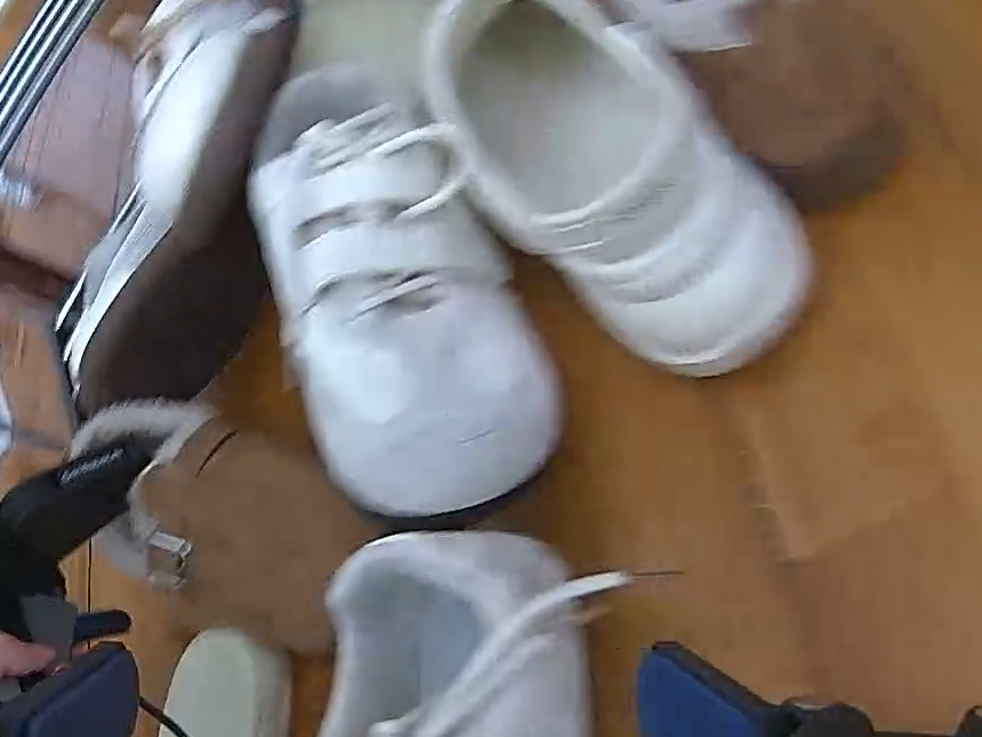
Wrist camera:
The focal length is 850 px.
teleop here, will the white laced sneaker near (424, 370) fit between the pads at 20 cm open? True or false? True.
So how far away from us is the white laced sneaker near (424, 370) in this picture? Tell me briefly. In camera coordinates, the white laced sneaker near (424, 370) has a depth of 32.1 cm.
